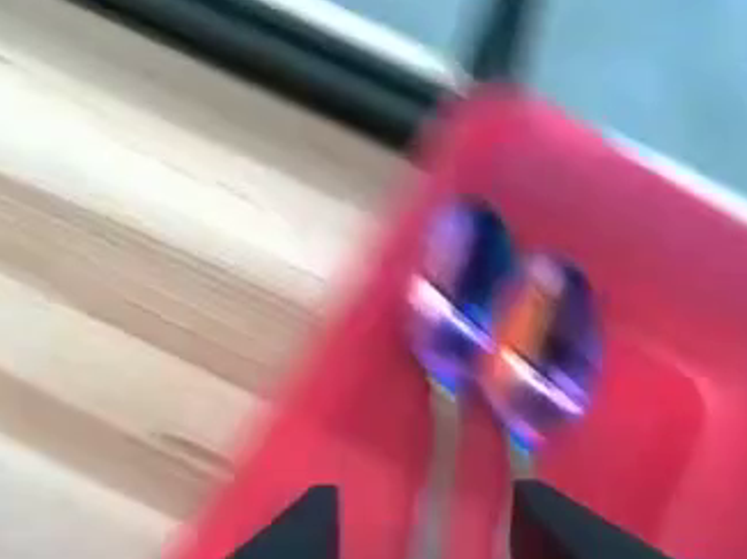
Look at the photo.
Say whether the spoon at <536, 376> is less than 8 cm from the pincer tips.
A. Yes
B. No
B
